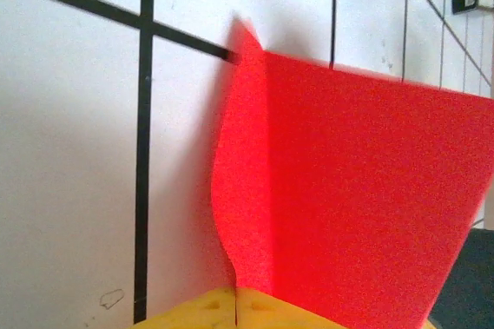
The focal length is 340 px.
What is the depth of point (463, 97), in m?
0.104
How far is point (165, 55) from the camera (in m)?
0.093
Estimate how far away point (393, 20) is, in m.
0.214
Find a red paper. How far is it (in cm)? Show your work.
Pixel: (352, 176)
Edge pixels: (213, 168), (463, 240)
Span in the image = √((463 - 213)² + (240 - 168)²) = 260 px
Physical span ≈ 8.1 cm
Depth = focal length · physical span / span in the image = 340 · 8.1 / 260 = 10.6 cm
